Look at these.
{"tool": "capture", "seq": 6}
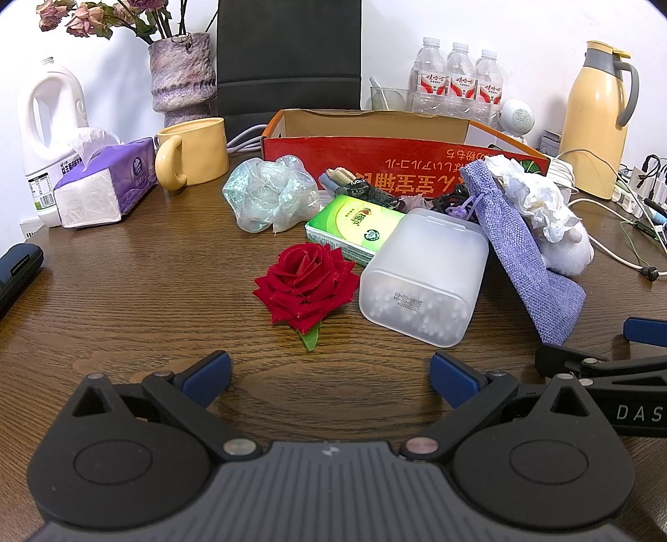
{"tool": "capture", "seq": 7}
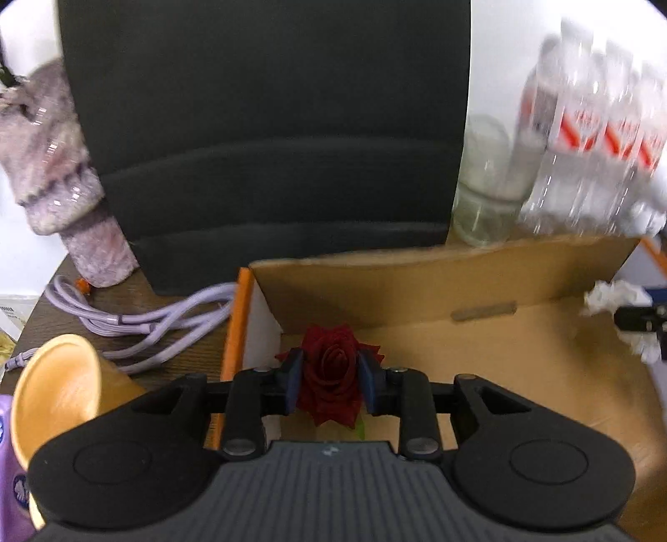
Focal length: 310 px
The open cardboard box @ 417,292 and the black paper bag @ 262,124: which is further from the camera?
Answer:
the open cardboard box
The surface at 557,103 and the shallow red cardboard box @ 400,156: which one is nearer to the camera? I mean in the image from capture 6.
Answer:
the shallow red cardboard box @ 400,156
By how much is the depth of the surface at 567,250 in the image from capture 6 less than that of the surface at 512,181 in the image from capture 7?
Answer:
1.8 in
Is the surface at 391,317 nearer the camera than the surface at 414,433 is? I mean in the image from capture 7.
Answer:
no
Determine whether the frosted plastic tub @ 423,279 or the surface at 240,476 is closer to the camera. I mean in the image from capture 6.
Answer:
the surface at 240,476
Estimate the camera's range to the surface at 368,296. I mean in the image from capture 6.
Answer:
6.8 in
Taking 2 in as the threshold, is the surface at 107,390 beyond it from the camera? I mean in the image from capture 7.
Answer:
yes
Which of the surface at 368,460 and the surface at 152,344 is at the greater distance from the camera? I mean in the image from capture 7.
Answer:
the surface at 152,344
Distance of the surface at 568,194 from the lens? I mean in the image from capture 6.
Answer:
13.7 in
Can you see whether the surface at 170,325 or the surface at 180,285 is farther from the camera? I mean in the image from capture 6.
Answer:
the surface at 180,285
